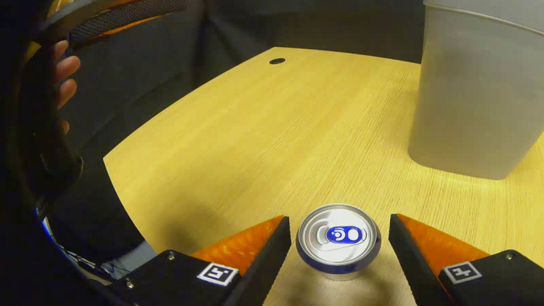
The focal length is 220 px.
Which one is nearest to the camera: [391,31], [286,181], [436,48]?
[436,48]

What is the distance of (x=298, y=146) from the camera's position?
343 millimetres

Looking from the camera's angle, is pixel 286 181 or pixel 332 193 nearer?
pixel 332 193

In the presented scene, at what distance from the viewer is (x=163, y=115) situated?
0.541 meters

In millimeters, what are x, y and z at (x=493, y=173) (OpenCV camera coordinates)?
(291, 47, 180)

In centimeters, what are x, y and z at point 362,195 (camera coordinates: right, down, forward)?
(11.0, 6.3, 25.3)

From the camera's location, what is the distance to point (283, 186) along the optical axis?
29.6cm

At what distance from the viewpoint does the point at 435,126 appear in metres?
0.198

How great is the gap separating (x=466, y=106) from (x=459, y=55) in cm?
6.6

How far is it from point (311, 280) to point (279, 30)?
0.815 metres

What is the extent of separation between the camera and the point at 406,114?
1.083ft

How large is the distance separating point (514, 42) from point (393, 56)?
497mm

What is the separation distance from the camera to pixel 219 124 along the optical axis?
0.440m

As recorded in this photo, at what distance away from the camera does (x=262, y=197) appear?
11.49 inches

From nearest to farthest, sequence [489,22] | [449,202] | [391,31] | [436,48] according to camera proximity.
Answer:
[489,22], [436,48], [449,202], [391,31]

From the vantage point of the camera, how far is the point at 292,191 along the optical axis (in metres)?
0.287

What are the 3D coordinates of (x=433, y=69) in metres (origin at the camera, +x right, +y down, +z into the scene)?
(0.161, -0.097, 0.161)

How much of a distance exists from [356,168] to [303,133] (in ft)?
0.384

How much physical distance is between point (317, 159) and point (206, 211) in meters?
0.186

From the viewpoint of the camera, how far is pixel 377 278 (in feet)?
0.575

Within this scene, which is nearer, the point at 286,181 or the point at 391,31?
the point at 286,181

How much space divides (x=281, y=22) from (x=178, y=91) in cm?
57.6

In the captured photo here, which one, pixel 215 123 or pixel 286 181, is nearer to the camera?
pixel 286 181
